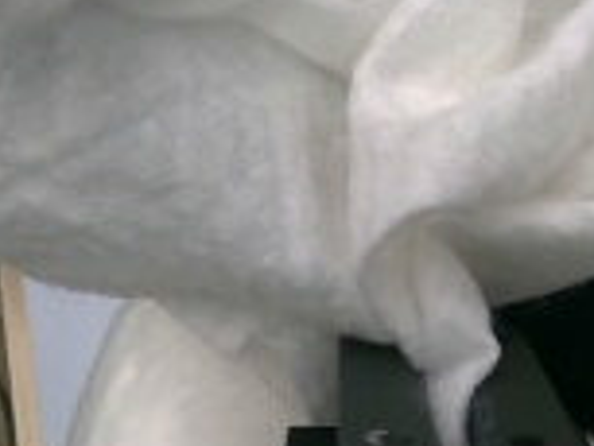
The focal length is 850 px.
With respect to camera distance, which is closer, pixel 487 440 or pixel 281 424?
pixel 487 440

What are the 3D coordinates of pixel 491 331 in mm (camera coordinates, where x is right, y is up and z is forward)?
(22, -12, 94)

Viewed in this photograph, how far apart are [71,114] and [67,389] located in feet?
0.849

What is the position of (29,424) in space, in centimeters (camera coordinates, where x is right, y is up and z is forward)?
(-10.3, -7.8, 32.4)

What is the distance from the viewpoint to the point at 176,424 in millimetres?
109

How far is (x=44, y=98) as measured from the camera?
0.086 meters

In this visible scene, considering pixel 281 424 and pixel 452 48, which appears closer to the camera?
pixel 452 48

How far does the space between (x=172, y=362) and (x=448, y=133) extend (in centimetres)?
5.1

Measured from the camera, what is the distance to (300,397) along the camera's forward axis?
10.9 centimetres

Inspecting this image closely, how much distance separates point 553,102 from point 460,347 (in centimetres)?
2.8

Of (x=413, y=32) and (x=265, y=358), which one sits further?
(x=265, y=358)

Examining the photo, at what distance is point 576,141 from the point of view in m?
0.089

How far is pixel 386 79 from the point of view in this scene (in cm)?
8.9

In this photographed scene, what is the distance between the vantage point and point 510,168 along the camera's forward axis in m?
0.086

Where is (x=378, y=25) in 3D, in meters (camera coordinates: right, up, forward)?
(0.009, 0.020, 0.091)

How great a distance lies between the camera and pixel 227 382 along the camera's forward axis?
112 mm

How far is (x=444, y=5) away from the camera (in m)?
0.088

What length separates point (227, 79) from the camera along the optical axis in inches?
3.50

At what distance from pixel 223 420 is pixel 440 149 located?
4.7cm

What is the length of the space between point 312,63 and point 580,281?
0.040m
